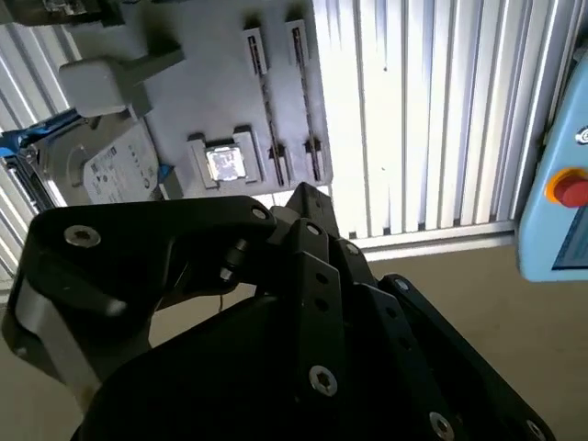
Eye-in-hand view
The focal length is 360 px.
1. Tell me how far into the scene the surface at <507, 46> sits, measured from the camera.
approx. 31.5 centimeters
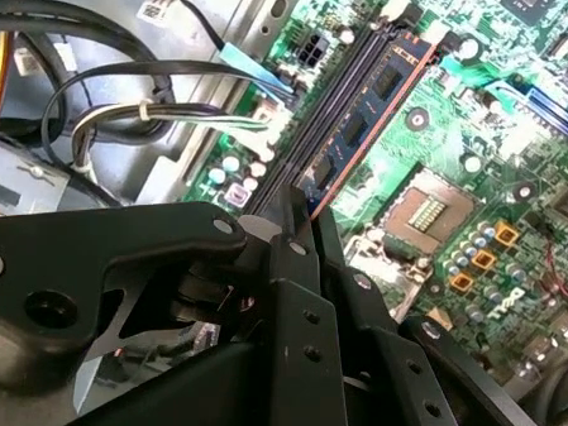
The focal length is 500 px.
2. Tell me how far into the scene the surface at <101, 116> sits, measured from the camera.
approx. 19.4 centimeters
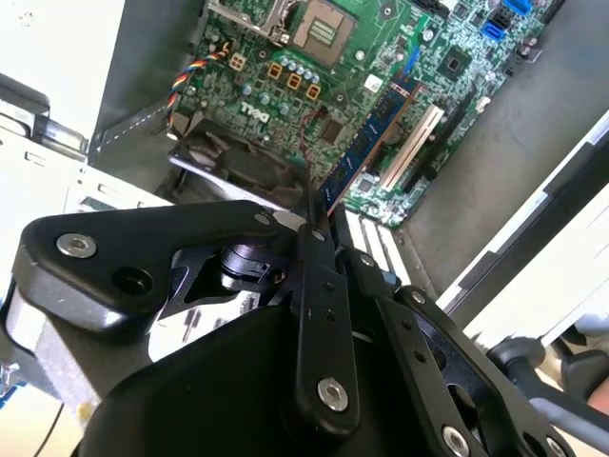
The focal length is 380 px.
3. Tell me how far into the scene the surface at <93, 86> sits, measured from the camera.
approx. 19.2 centimeters
